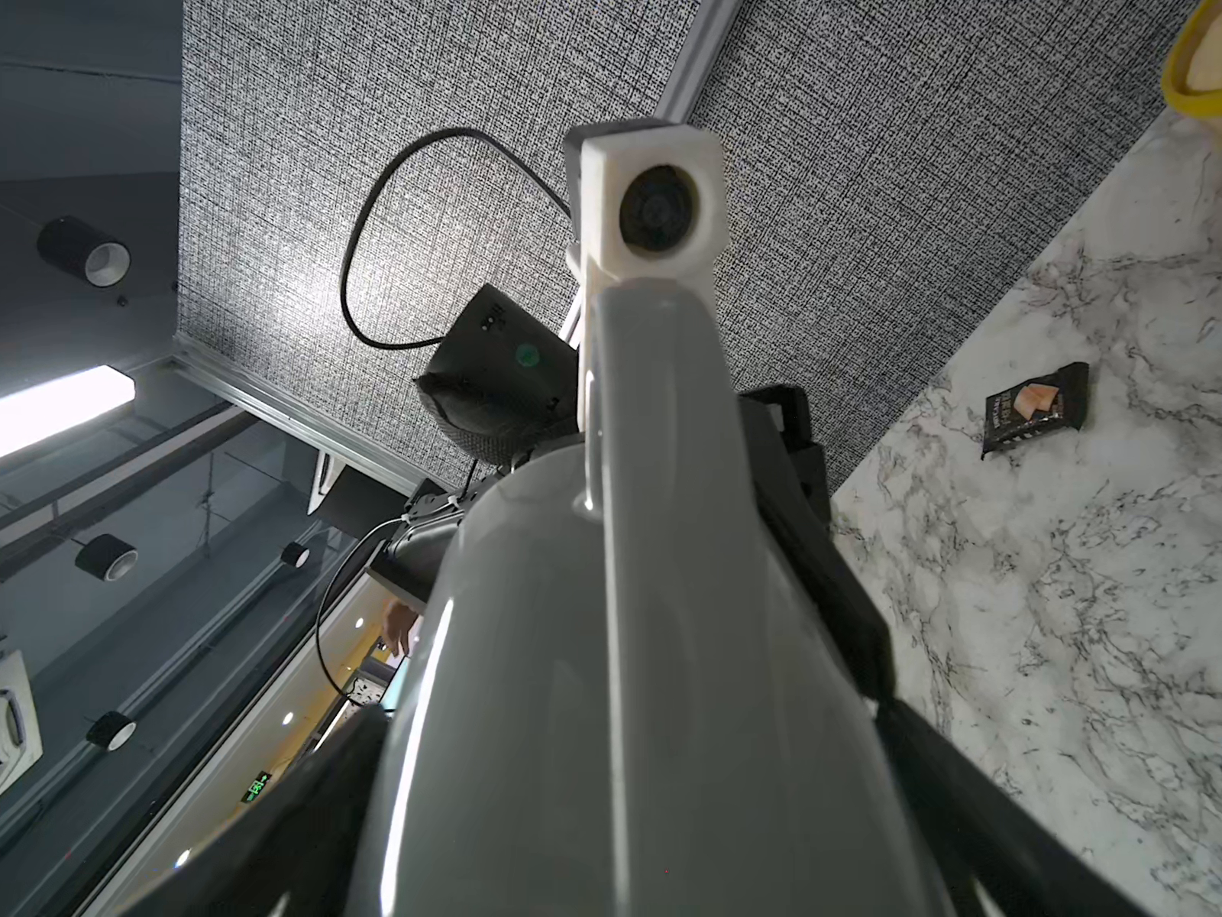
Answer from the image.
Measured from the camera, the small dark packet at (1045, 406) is 40.8 centimeters away.
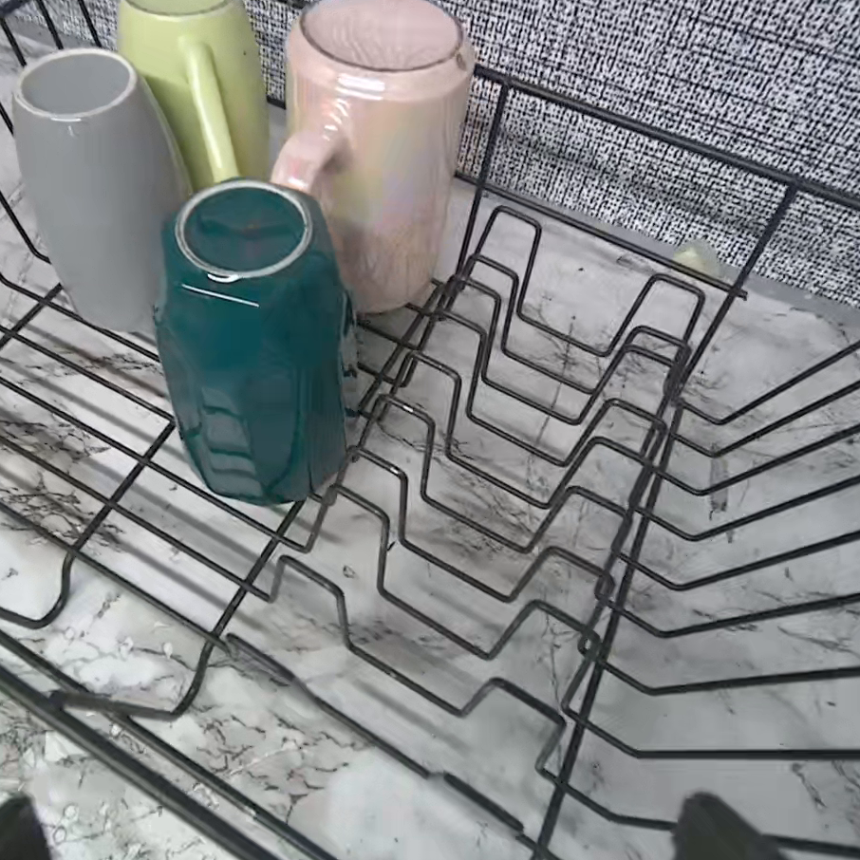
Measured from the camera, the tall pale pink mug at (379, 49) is 26.9 centimeters away.
